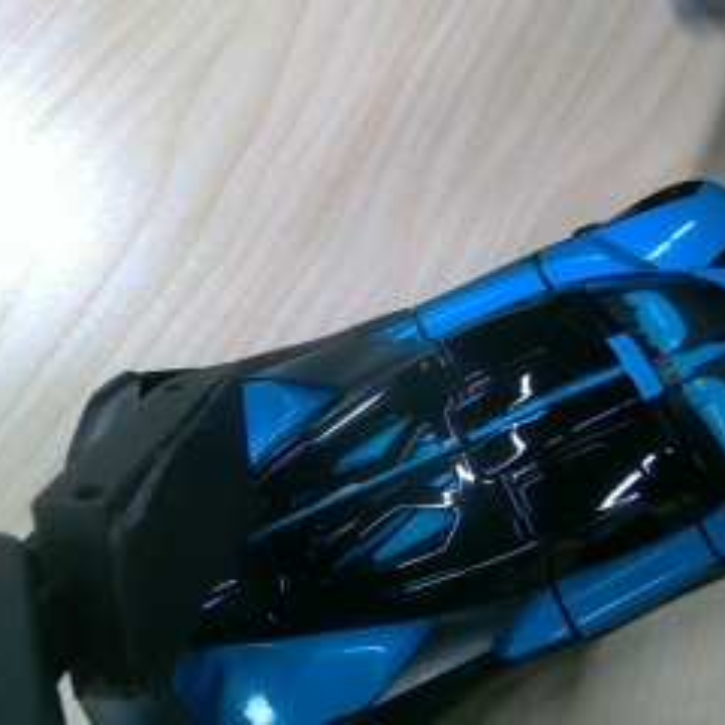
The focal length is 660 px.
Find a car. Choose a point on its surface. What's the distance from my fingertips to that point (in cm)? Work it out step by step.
Where the fingertips would meet: at (485, 406), depth ≈ 11.4 cm
Car: at (493, 439), depth ≈ 9.1 cm
Ahead = object depth - fingertip depth = 9.1 - 11.4 = -2.3 cm
Right of the fingertips ≈ -0.1 cm
Down from the fingertips ≈ 0.3 cm
Distance = √(ahead² + right² + down²) = √((-2.3)² + (-0.1)² + 0.3²) = 2.3 cm
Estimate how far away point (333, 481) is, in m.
0.089
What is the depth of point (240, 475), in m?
0.084
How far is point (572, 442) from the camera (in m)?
0.091
